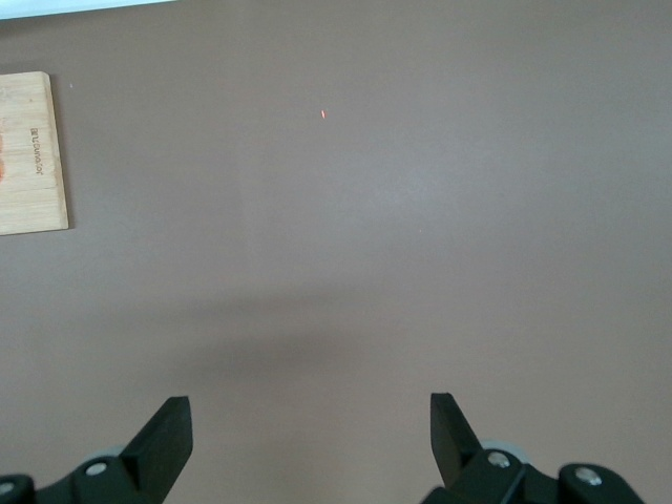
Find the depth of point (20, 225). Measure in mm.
Close to 614 millimeters.
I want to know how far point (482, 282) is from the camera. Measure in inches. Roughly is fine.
It's about 24 inches away.
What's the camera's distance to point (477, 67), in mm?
About 599 millimeters from the camera.
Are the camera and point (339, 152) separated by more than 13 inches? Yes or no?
Yes.
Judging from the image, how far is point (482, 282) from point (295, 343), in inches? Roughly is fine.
About 12 inches.
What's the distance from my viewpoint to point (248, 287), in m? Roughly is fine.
Its depth is about 0.63 meters.
